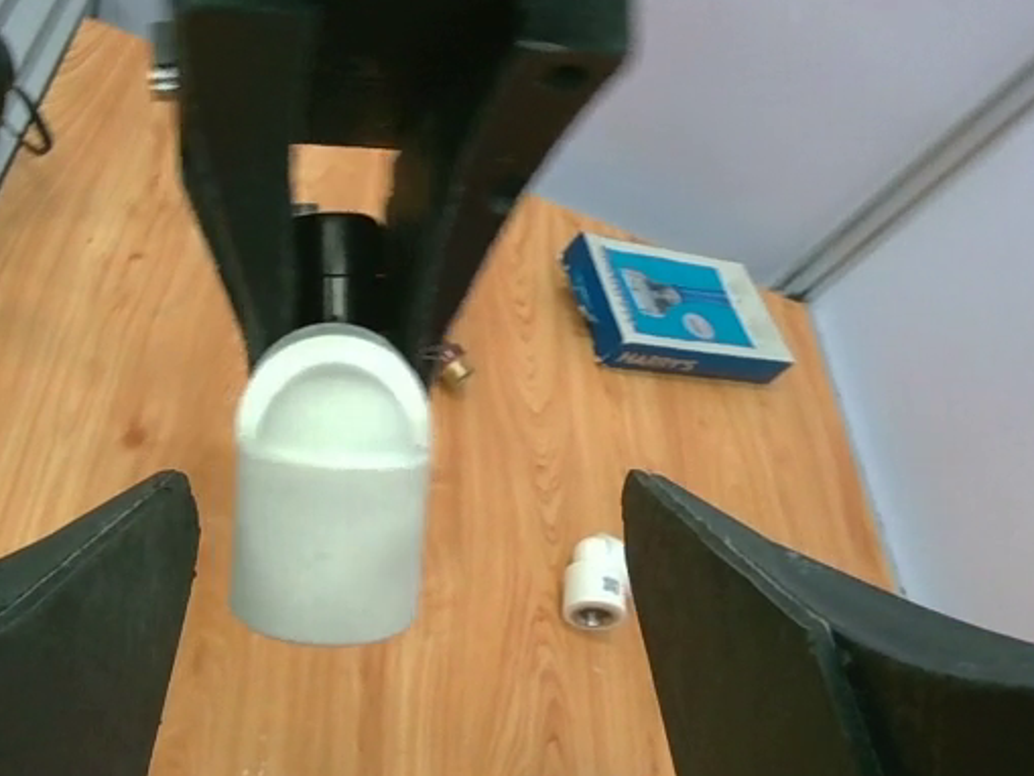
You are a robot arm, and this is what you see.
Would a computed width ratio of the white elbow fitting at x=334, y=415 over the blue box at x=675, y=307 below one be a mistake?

no

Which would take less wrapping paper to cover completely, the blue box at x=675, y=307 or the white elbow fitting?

the white elbow fitting

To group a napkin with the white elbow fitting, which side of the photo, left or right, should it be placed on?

left

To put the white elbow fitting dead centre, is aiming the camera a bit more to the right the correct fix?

no

